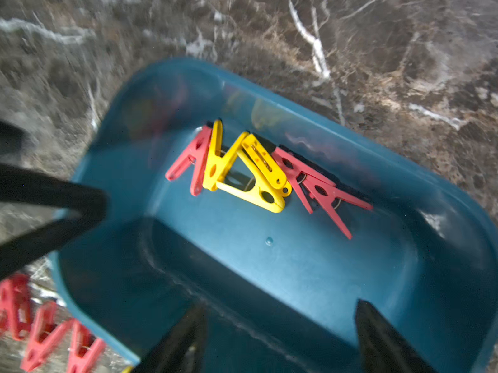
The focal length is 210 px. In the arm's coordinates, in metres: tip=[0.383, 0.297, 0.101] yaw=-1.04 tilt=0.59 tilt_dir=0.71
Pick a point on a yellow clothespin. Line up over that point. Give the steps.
Yellow clothespin: at (255, 149)
Where the gripper would land: (290, 268)
Error right in the picture: about -0.027 m
Error up in the picture: about 0.091 m
Picture right, in the arm's axes = (cos(yaw), sin(yaw)) = (cos(-1.04), sin(-1.04)) = (0.506, -0.862)
Picture up, in the arm's axes = (-sin(yaw), cos(yaw)) = (0.862, 0.506)
Move = error right * picture right + error up * picture up = -0.027 * (0.506, -0.862) + 0.091 * (0.862, 0.506) = (0.065, 0.069) m
New position = tip + move = (0.383, 0.297) + (0.065, 0.069) = (0.448, 0.366) m
Length of the move = sqrt(0.065^2 + 0.069^2) = 0.095 m
Already lined up (within 0.02 m)? 0.095 >= 0.02, so no
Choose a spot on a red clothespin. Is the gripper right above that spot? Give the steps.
Red clothespin: at (194, 154)
Where the gripper would land: (290, 268)
Error right in the picture: about -0.080 m
Error up in the picture: about 0.089 m
Picture right, in the arm's axes = (cos(yaw), sin(yaw)) = (cos(-1.04), sin(-1.04)) = (0.506, -0.862)
Picture up, in the arm's axes = (-sin(yaw), cos(yaw)) = (0.862, 0.506)
Move = error right * picture right + error up * picture up = -0.080 * (0.506, -0.862) + 0.089 * (0.862, 0.506) = (0.036, 0.114) m
New position = tip + move = (0.383, 0.297) + (0.036, 0.114) = (0.419, 0.411) m
Length of the move = sqrt(0.036^2 + 0.114^2) = 0.120 m
Lined up (within 0.02 m)? 0.120 >= 0.02, so no
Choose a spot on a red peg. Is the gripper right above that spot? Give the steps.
Red peg: at (85, 352)
Where the gripper would land: (290, 268)
Error right in the picture: about -0.184 m
Error up in the picture: about -0.075 m
Picture right, in the arm's axes = (cos(yaw), sin(yaw)) = (cos(-1.04), sin(-1.04)) = (0.506, -0.862)
Picture up, in the arm's axes = (-sin(yaw), cos(yaw)) = (0.862, 0.506)
Move = error right * picture right + error up * picture up = -0.184 * (0.506, -0.862) + (-0.075) * (0.862, 0.506) = (-0.158, 0.121) m
New position = tip + move = (0.383, 0.297) + (-0.158, 0.121) = (0.225, 0.418) m
Length of the move = sqrt((-0.158)^2 + 0.121^2) = 0.199 m
Lined up (within 0.02 m)? 0.199 >= 0.02, so no
